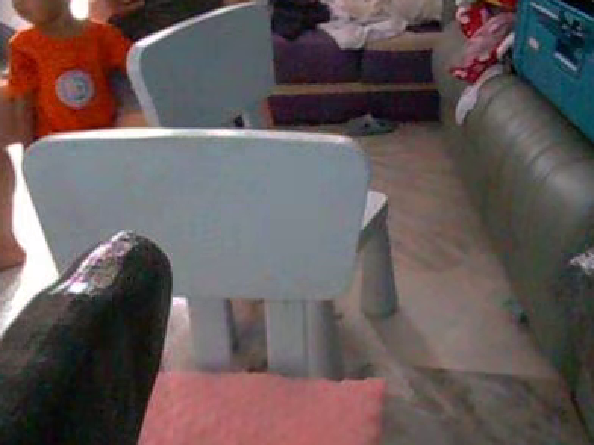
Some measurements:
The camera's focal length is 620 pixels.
How far away from the viewer does the point at [143, 99] sit? -> 93.8 centimeters
From where the camera is, is the point at [149, 279] the more distant one compared to the point at [511, 77]? (Y/N) -> N
Range to the point at [200, 64]? -> 101.4 centimeters
